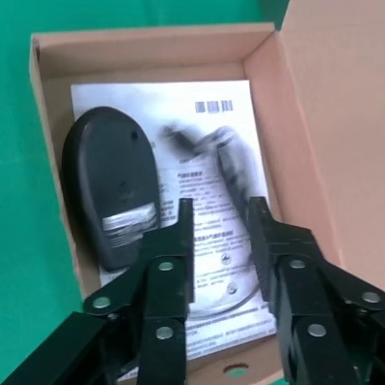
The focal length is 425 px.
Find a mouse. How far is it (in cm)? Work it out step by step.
Pixel: (111, 181)
Opposite edges: (66, 201), (159, 180)
Apparent size = sqrt((159 - 66)^2 + (201 - 180)^2) = 95 px
True size ≈ 6.0 cm
Depth = focal length * true size / apparent size = 425 * 6.0 / 95 = 26.8 cm
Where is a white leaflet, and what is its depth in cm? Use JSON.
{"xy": [207, 227], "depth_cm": 32.0}
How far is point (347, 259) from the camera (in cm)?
30.2
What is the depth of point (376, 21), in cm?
33.7
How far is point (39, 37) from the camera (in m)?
0.249
